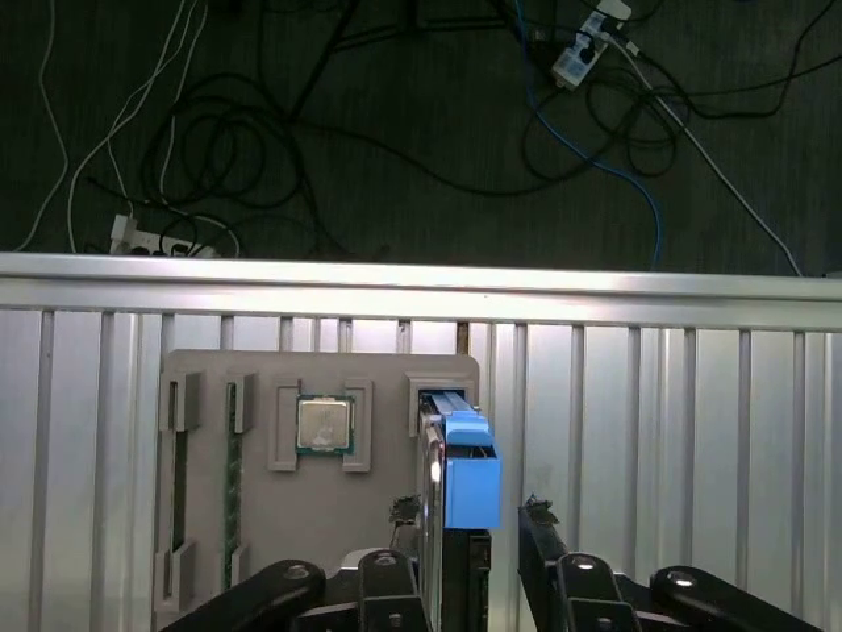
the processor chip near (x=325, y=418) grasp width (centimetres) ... 4
